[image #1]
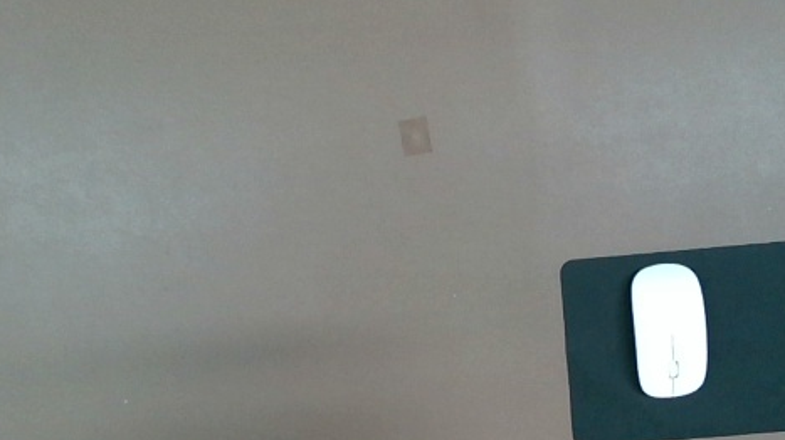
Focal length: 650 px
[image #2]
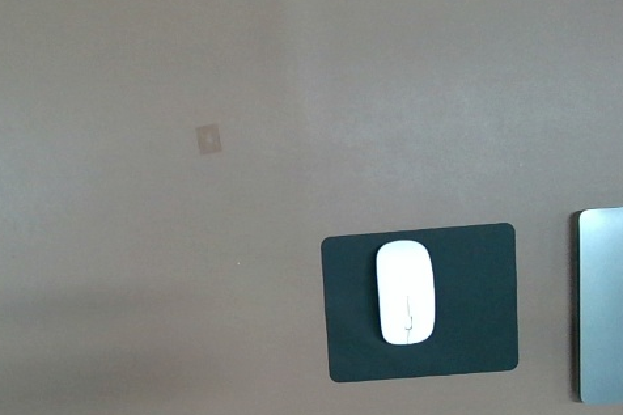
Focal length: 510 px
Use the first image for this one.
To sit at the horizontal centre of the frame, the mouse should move left.
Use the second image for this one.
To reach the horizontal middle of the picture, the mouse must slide left.
